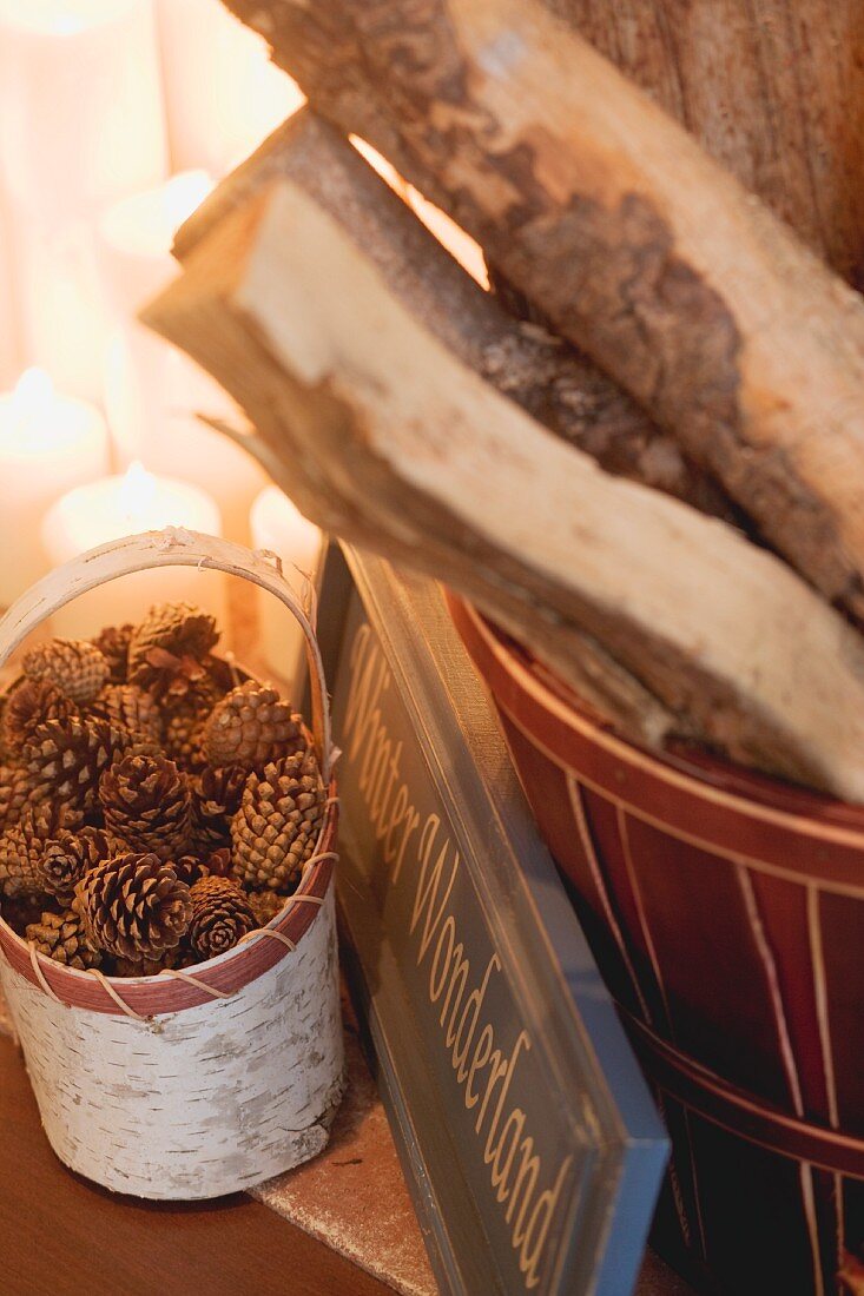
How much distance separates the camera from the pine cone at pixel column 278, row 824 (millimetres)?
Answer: 899
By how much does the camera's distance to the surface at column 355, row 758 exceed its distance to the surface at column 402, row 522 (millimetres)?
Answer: 330
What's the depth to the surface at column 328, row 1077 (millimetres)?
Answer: 940
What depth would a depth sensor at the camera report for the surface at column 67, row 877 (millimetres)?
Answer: 892
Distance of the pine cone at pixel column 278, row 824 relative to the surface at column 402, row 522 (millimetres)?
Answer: 246
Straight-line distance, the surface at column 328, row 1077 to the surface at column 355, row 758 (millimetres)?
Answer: 156
